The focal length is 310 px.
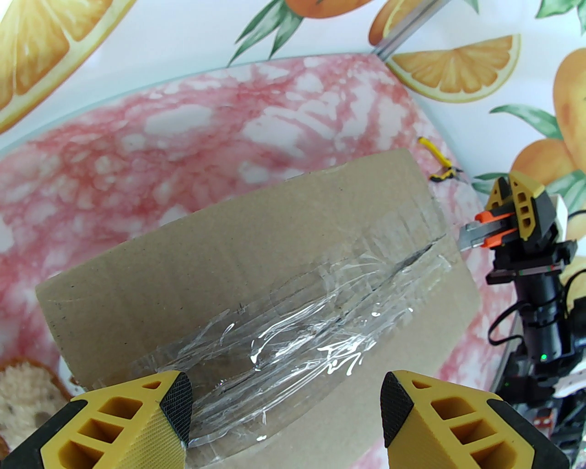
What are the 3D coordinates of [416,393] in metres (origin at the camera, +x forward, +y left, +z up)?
(0.071, -0.036, -0.044)

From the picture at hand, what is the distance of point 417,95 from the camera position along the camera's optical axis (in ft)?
2.100

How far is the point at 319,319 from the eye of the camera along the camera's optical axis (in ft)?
0.412

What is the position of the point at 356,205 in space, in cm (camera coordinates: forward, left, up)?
(15.4, -3.6, 1.5)

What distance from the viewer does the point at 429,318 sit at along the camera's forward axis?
15.5 centimetres

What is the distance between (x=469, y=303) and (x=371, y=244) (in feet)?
0.313

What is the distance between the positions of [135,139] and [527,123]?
0.722m

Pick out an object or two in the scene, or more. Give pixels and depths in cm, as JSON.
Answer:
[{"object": "utility knife", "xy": [480, 235], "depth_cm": 20.7}]

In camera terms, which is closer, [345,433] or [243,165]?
[345,433]

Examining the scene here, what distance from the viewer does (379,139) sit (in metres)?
0.475

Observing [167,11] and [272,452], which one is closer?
[272,452]

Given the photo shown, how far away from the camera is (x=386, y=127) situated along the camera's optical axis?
0.500 meters

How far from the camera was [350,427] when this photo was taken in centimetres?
11.6

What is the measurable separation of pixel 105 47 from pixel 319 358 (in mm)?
330

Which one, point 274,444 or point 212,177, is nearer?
point 274,444

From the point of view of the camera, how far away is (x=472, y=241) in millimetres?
204

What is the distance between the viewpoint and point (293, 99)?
411 millimetres

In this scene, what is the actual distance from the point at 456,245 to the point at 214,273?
161mm
